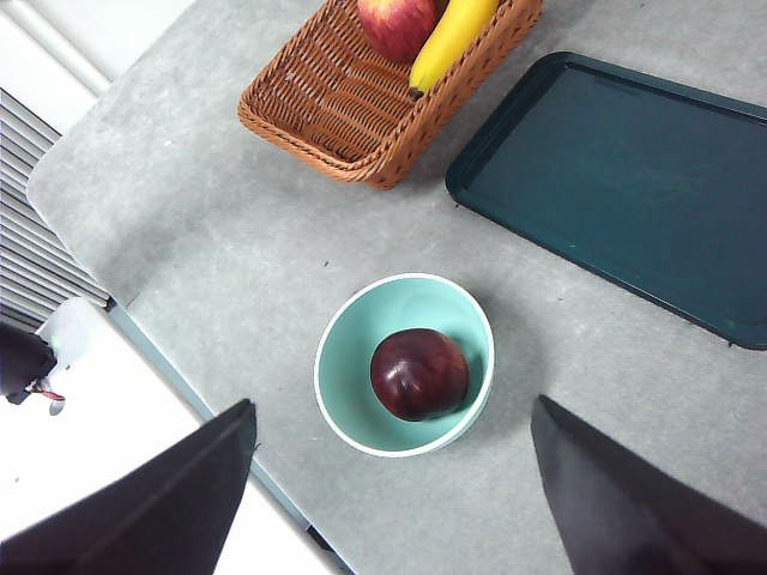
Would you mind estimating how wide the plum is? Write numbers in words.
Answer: Sixty-four millimetres
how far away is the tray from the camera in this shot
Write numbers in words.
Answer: Three hundred ninety-five millimetres
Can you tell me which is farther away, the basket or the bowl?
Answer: The basket
